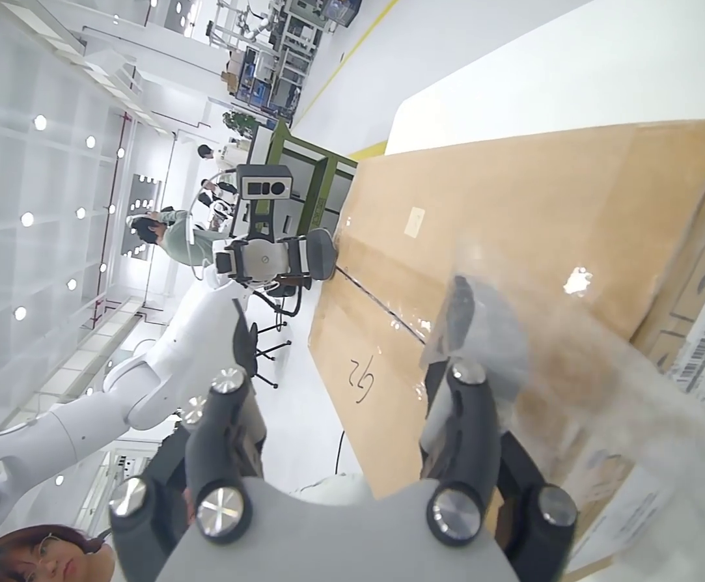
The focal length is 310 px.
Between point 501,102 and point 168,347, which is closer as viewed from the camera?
point 501,102

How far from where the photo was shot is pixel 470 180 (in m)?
0.173

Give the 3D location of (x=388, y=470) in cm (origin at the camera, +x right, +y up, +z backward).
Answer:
(2.3, -12.0, -20.2)

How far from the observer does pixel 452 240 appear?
0.181 metres

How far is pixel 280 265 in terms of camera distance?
385 millimetres

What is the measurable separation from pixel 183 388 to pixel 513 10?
6.528 feet

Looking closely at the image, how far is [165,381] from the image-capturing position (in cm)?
48.4

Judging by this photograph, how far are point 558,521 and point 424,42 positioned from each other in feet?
8.884

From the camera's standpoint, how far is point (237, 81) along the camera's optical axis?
5.333 meters

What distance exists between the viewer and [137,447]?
4.630 meters

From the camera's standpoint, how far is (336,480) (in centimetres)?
83.3

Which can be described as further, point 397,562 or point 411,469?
point 411,469

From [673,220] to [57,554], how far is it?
1128mm

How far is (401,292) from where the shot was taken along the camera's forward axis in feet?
0.749

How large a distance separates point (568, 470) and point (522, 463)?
60 millimetres

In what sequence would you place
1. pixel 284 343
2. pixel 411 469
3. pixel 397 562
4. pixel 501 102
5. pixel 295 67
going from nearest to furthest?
1. pixel 397 562
2. pixel 411 469
3. pixel 501 102
4. pixel 284 343
5. pixel 295 67

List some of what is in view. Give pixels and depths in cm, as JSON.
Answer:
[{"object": "box", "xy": [531, 201], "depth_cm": 12.9}, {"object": "tabletop", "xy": [562, 52], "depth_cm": 32.3}]

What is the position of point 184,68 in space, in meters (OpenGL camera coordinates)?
(-2.864, 3.786, -5.079)
